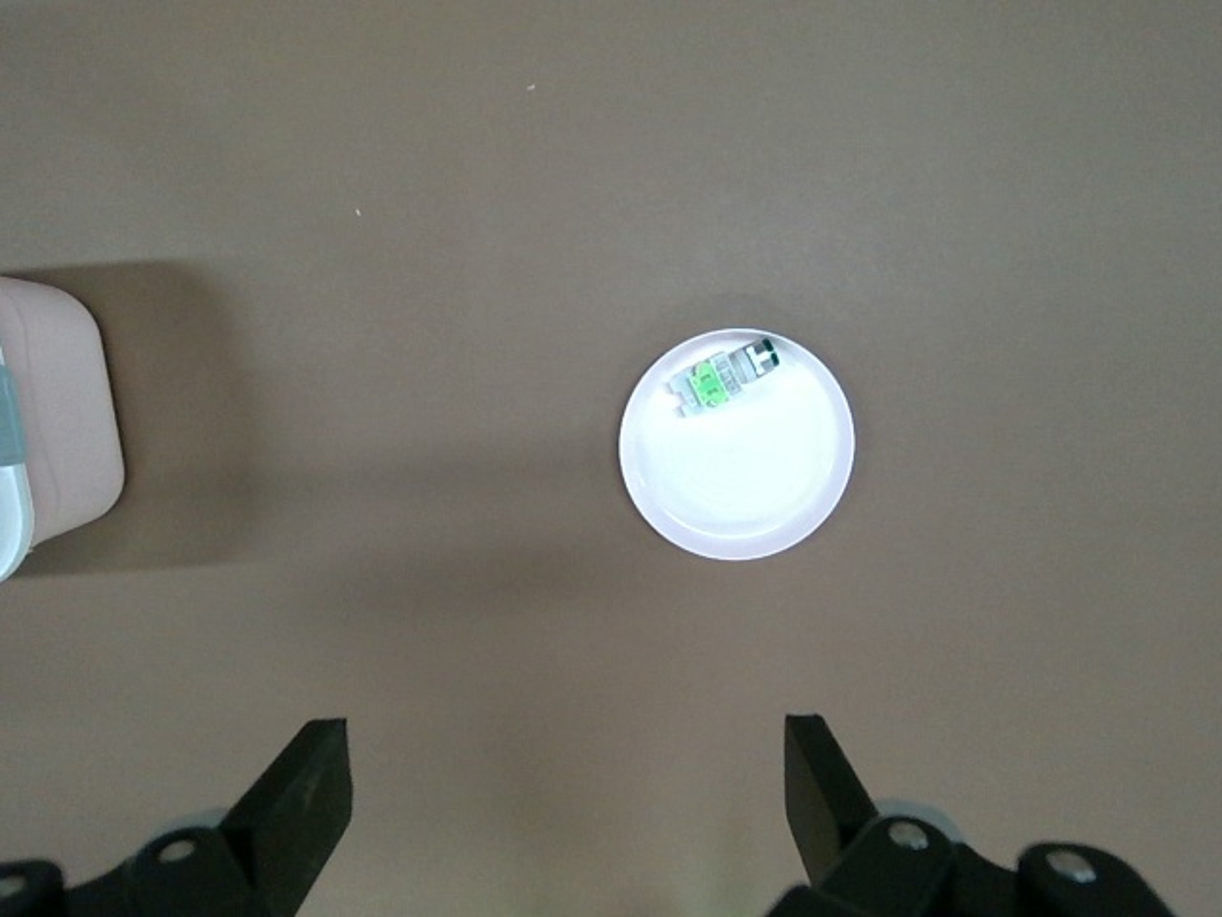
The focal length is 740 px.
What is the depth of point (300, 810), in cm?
12.5
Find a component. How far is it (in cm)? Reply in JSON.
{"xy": [722, 381], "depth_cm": 56.4}
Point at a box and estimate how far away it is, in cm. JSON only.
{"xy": [58, 421], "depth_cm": 53.9}
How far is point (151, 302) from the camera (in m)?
0.607
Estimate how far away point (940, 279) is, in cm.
57.4
